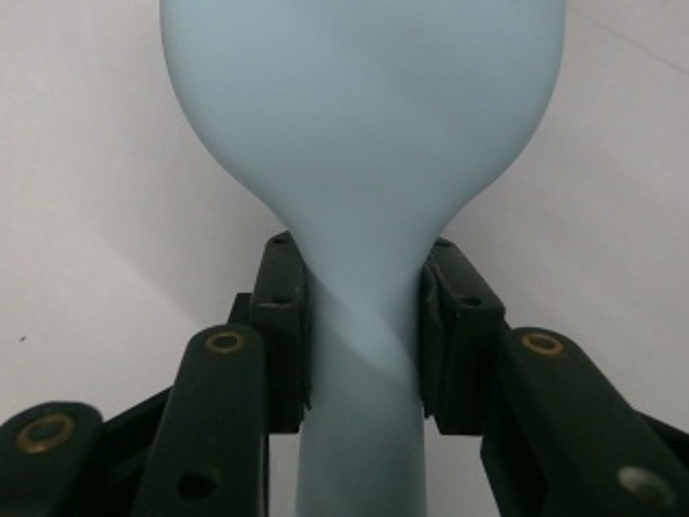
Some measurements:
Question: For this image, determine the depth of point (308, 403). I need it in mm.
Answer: roughly 88 mm

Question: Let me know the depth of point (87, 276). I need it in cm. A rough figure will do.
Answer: roughly 15 cm

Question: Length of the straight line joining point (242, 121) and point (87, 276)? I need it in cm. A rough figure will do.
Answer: roughly 10 cm

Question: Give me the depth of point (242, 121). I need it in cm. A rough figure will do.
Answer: roughly 8 cm

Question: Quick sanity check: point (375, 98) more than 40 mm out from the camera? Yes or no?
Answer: yes

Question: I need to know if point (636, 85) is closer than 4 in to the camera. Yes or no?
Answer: no

